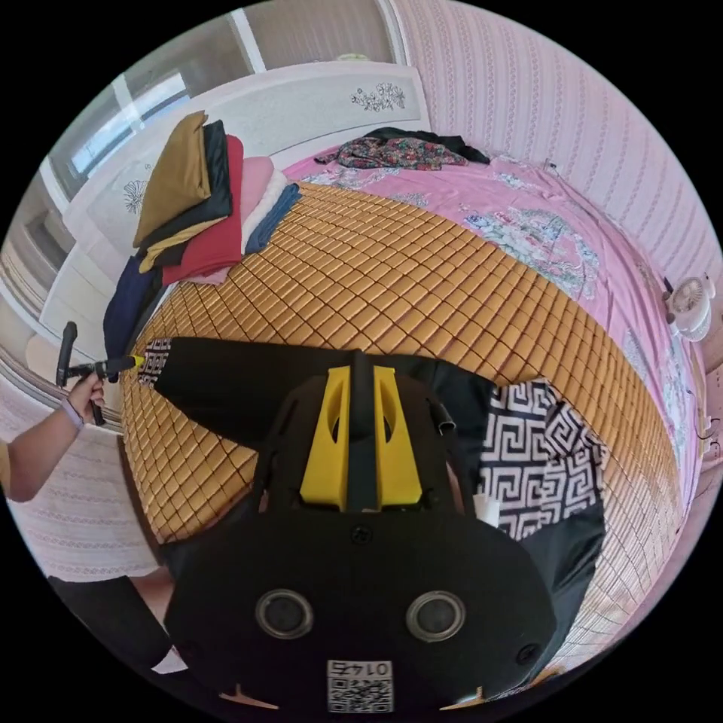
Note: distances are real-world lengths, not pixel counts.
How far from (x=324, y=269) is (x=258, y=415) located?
246 millimetres

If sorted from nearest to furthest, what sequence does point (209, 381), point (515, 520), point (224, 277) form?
point (515, 520), point (209, 381), point (224, 277)

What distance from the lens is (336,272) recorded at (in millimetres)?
318

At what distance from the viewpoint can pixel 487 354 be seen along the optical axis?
9.36 inches

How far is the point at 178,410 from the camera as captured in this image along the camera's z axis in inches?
10.34

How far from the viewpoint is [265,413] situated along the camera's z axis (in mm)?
242

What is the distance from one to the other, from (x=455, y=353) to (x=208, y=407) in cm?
34.2

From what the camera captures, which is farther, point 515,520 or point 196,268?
point 196,268

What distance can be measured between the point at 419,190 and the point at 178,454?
0.75 metres

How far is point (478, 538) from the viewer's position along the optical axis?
40 millimetres

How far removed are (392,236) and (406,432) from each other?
37.6cm

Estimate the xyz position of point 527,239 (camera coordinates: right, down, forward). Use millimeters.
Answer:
(360, -277, 316)

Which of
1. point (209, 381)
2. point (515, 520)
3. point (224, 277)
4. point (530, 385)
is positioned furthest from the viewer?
point (224, 277)

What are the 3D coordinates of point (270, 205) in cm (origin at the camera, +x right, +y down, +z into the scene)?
(-20.5, -37.4, 37.8)

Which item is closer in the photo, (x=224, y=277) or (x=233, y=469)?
(x=233, y=469)

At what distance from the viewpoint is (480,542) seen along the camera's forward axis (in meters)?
0.04

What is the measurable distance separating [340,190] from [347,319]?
459mm

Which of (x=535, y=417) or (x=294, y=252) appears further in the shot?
(x=294, y=252)

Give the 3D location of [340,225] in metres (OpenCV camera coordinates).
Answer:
(-0.041, -0.295, 0.379)

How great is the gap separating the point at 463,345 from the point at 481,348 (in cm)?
2.4

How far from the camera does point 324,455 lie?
2.77 inches

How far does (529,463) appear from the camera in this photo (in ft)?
0.57

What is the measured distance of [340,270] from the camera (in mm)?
319
